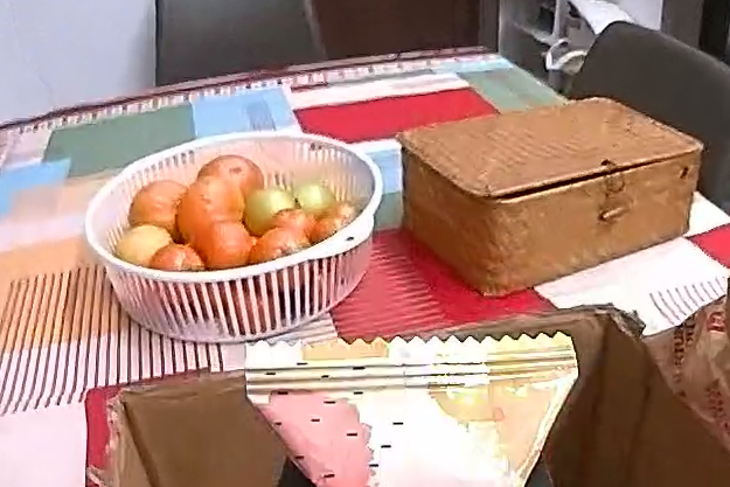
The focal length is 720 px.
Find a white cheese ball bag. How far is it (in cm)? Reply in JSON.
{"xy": [422, 482], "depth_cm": 9.8}
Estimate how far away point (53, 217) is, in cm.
72.2
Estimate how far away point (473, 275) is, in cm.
59.2
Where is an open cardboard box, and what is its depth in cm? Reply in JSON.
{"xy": [211, 482], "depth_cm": 30.9}
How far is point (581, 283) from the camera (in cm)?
60.2
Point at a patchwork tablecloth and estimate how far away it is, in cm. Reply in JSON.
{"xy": [13, 237], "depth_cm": 68.7}
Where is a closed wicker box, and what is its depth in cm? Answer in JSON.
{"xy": [550, 190], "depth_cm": 55.5}
